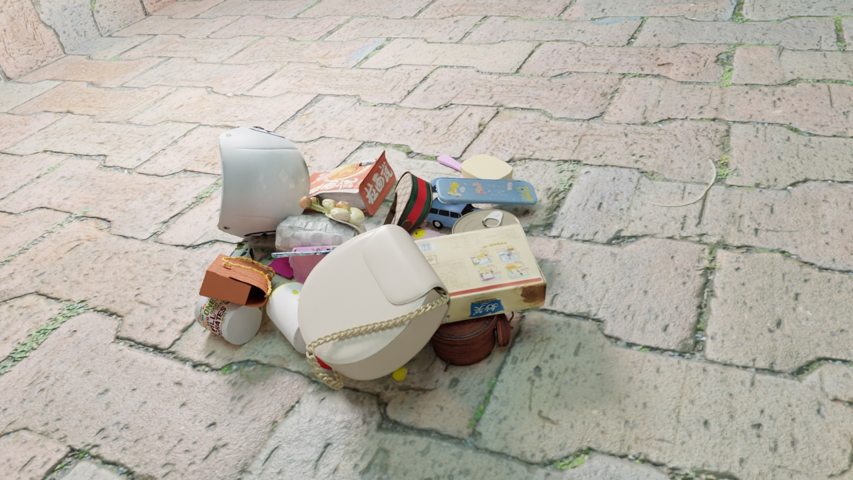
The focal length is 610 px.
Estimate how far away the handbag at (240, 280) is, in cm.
109.3
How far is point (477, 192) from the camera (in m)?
1.226
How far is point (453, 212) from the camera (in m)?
1.222
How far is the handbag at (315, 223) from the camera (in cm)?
119.0
